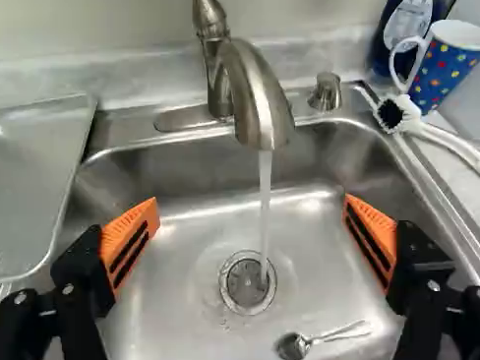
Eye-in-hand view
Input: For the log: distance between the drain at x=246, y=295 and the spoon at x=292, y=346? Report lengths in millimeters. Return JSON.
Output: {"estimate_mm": 111}
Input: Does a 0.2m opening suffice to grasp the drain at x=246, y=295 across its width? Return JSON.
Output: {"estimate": true}
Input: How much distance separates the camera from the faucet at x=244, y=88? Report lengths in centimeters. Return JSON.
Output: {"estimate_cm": 18.9}
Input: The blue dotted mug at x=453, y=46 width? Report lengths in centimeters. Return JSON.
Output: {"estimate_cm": 9.4}
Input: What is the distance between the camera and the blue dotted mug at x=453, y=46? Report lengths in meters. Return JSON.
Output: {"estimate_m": 0.330}
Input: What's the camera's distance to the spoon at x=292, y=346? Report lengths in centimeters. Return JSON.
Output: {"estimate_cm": 40.1}
